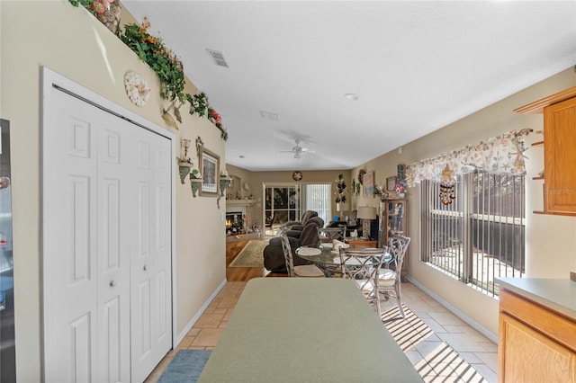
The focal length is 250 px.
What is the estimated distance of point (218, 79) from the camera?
285cm

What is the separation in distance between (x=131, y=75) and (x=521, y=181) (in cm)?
326

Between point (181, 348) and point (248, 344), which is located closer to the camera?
point (248, 344)

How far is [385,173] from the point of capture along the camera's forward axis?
5.35 m

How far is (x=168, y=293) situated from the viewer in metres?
2.30

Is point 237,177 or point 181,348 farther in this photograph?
point 237,177

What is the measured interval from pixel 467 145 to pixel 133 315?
357cm

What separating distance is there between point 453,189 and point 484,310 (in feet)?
4.55

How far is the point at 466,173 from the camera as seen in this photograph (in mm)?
2918

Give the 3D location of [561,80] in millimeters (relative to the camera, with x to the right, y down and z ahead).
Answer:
(2012, -819, 1853)

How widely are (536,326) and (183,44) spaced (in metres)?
3.19

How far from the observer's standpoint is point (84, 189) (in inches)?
53.1

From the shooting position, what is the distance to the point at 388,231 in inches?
178

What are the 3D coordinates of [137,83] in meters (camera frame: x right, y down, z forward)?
(-1.06, -0.76, 1.77)

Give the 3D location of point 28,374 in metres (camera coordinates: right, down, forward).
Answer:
(-1.08, 0.76, 1.05)

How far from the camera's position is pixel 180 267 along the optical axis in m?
2.54

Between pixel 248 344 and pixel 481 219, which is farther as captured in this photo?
pixel 481 219

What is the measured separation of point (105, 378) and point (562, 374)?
98.3 inches

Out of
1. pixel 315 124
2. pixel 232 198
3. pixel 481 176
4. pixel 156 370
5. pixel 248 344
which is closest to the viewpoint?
pixel 248 344

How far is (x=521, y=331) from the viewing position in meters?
1.50

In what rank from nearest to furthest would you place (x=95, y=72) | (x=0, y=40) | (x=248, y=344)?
(x=248, y=344)
(x=0, y=40)
(x=95, y=72)

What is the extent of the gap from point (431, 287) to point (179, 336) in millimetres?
3332

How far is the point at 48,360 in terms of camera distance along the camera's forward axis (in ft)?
3.67
